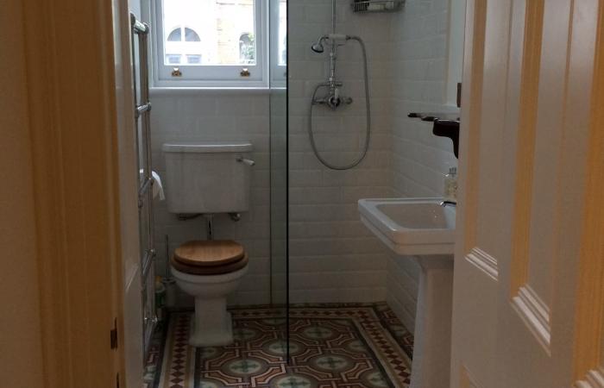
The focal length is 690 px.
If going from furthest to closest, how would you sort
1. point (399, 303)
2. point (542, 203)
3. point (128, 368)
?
1. point (399, 303)
2. point (128, 368)
3. point (542, 203)

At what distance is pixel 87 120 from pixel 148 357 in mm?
2553

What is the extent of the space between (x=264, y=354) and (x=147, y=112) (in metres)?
1.31

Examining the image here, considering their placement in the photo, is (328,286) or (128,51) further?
(328,286)

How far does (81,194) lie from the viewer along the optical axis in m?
1.04

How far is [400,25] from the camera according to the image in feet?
12.2

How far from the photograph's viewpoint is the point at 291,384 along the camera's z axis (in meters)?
3.07

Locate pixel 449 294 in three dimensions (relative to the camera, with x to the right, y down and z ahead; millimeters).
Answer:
(515, 350, 2408)

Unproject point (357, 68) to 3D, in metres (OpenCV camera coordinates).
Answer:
(0.31, -0.70, 3.87)

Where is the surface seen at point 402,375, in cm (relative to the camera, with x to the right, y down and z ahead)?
(46, 83, 318)

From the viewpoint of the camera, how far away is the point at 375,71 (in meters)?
3.90

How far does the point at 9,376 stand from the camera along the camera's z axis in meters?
0.97

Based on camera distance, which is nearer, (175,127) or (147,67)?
(147,67)

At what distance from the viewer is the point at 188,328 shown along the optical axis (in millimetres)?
3771

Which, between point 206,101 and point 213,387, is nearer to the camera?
point 213,387

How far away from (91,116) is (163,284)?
291cm

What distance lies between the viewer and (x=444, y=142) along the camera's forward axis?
123 inches

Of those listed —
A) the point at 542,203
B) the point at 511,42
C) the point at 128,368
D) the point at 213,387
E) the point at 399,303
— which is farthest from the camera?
the point at 399,303

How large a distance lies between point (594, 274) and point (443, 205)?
6.23ft

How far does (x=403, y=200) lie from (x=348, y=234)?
4.62 ft

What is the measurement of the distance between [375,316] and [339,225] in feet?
1.84

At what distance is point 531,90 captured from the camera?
0.90 meters

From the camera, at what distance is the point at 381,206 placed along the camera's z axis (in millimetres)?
2566
